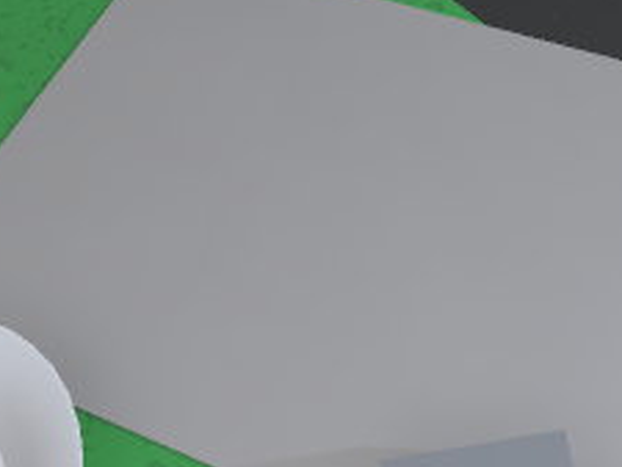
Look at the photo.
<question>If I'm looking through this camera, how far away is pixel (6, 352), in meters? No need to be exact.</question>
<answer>0.42 meters</answer>
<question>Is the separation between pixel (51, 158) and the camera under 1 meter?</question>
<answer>Yes</answer>
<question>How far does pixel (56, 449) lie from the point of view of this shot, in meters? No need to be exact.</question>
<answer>0.39 meters</answer>
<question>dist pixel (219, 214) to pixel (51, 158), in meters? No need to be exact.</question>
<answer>0.11 meters</answer>
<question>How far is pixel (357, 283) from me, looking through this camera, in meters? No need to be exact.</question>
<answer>0.41 meters</answer>
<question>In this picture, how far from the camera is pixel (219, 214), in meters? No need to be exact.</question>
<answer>0.45 meters</answer>
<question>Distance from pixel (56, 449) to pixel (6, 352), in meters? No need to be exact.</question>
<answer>0.06 meters</answer>
